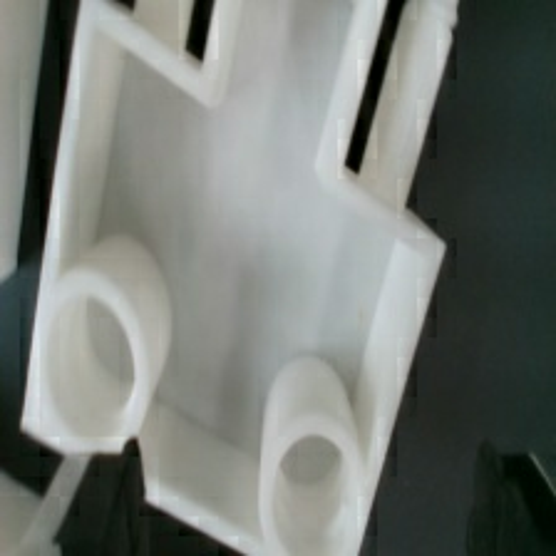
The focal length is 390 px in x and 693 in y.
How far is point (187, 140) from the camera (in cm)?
12.8
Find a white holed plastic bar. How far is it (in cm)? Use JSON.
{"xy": [204, 299], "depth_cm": 13.5}
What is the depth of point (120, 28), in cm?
9.6
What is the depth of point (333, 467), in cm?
14.3
